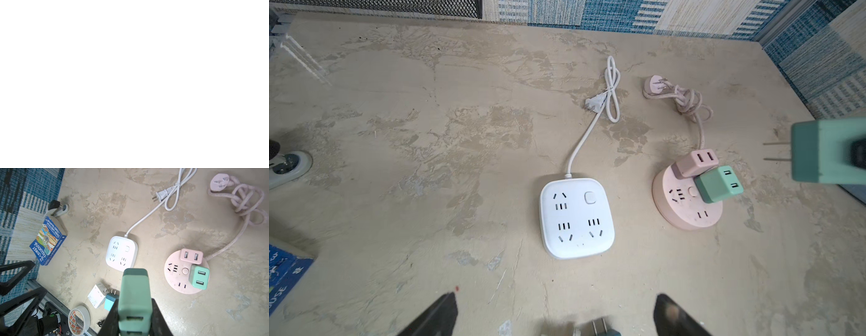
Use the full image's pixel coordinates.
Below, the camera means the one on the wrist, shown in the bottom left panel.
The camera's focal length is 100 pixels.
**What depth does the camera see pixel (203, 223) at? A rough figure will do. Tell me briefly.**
Pixel (203, 223) sits 26 centimetres from the camera.

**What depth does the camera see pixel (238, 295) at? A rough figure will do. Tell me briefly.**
Pixel (238, 295) sits 23 centimetres from the camera.

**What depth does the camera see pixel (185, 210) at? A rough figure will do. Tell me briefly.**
Pixel (185, 210) sits 28 centimetres from the camera.

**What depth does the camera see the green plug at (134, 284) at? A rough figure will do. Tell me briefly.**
The green plug at (134, 284) sits 9 centimetres from the camera.

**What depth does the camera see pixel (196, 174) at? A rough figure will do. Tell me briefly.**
Pixel (196, 174) sits 28 centimetres from the camera.

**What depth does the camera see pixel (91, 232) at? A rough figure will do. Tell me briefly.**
Pixel (91, 232) sits 41 centimetres from the camera.

